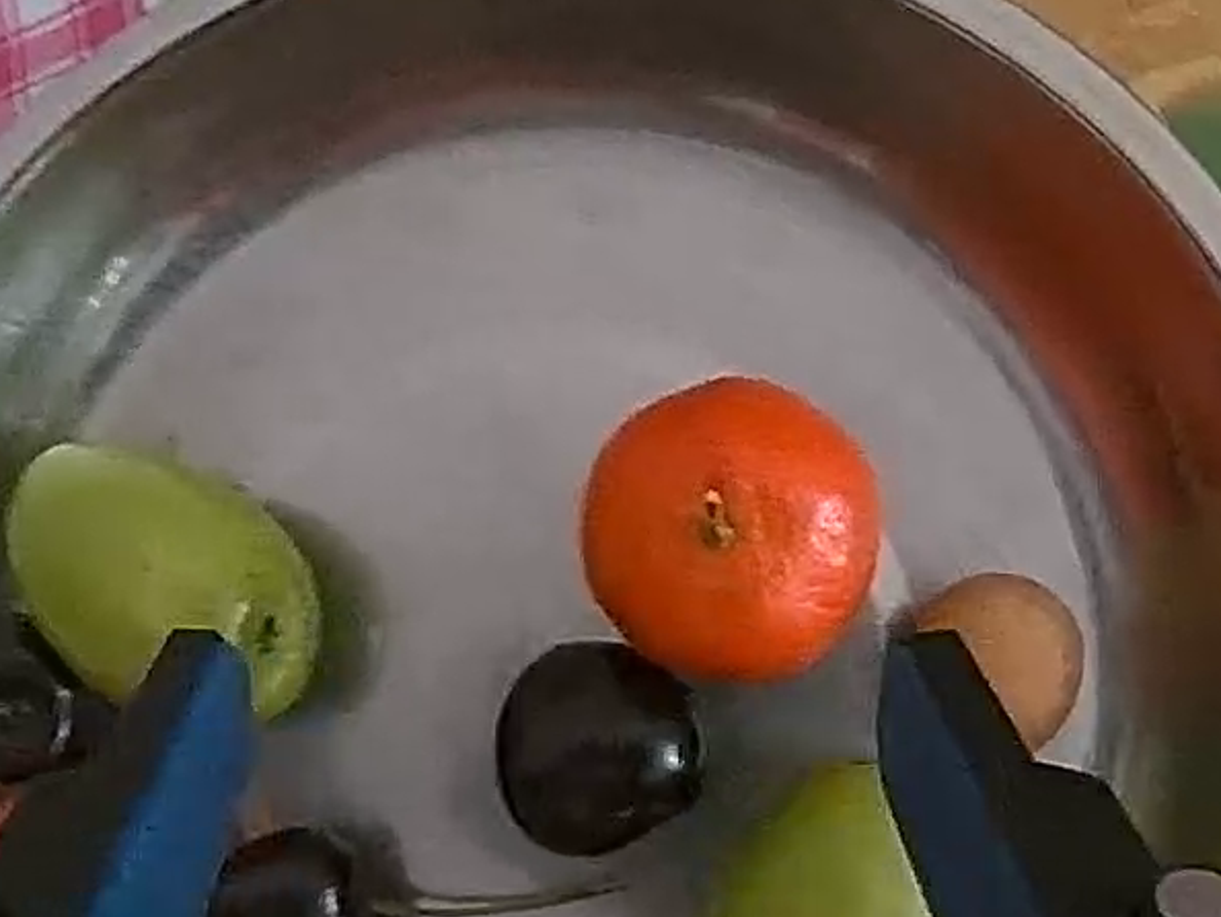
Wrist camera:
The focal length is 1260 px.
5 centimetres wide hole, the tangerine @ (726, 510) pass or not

Yep

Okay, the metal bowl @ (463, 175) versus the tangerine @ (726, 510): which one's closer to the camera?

The tangerine is closer.

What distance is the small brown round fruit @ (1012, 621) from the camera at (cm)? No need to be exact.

I'd estimate 16 centimetres.

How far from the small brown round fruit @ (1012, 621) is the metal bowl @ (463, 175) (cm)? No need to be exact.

Close to 11 centimetres.

